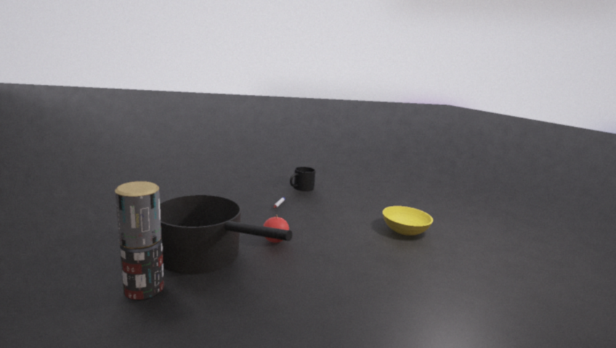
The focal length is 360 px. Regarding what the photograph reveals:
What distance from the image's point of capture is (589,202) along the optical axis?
1.527 m

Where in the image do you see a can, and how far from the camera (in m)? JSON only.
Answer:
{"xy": [142, 271], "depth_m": 0.675}

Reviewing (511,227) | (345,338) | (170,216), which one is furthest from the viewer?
(511,227)

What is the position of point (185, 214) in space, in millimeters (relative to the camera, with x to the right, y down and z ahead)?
(-320, 105, 937)

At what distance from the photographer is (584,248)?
1.082m

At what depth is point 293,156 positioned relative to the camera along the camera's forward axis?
1.905 metres

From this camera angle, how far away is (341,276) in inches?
32.67

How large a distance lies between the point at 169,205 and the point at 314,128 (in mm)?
2012

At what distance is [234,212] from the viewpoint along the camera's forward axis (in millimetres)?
918

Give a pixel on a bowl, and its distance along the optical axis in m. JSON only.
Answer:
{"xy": [407, 218], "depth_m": 1.149}

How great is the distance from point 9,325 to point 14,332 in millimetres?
23

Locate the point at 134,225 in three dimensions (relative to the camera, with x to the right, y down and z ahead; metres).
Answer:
(-0.313, 0.092, 0.648)

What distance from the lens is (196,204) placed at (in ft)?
3.097

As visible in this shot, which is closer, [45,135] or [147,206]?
[147,206]

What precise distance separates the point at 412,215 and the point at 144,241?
801 millimetres

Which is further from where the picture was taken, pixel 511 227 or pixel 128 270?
pixel 511 227

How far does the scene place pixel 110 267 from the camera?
794 mm

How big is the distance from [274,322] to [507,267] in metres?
0.642

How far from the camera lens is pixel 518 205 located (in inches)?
55.78

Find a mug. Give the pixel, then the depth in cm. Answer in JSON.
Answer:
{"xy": [304, 179], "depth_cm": 136.5}
